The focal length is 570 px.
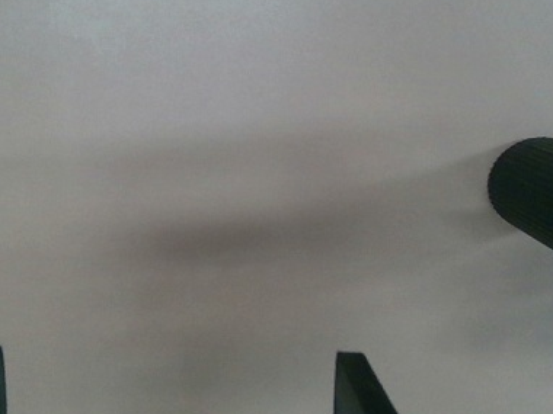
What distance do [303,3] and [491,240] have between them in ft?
1.006

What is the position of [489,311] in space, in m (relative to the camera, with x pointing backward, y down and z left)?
(-0.628, 0.108, -0.221)

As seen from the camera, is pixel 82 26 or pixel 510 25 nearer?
pixel 82 26

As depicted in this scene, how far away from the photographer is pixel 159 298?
1.898 feet

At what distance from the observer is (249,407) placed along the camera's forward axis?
2.059 feet

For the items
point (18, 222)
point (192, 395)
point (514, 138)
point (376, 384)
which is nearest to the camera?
point (376, 384)

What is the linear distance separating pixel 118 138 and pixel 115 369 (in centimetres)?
24.9

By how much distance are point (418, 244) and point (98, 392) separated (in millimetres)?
370

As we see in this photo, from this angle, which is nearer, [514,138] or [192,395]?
[514,138]

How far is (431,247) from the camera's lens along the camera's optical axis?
599 mm

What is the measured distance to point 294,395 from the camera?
630 mm

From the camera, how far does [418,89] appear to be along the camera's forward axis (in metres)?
0.550

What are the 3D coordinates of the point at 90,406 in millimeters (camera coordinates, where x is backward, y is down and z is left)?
(-605, 214, 200)

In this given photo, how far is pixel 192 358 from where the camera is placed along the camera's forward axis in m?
0.603

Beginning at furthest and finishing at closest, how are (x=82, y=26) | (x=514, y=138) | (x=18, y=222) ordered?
1. (x=514, y=138)
2. (x=18, y=222)
3. (x=82, y=26)

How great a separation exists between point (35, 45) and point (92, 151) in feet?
0.369

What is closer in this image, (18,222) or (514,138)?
(18,222)

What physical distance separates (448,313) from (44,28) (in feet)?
1.631

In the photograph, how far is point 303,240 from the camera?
57.9 cm

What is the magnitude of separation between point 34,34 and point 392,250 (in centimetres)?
41.0

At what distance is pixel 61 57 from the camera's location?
49.8cm

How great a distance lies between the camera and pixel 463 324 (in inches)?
24.74

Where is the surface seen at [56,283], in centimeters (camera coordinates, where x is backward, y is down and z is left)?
(-56.0, 7.9, 22.5)
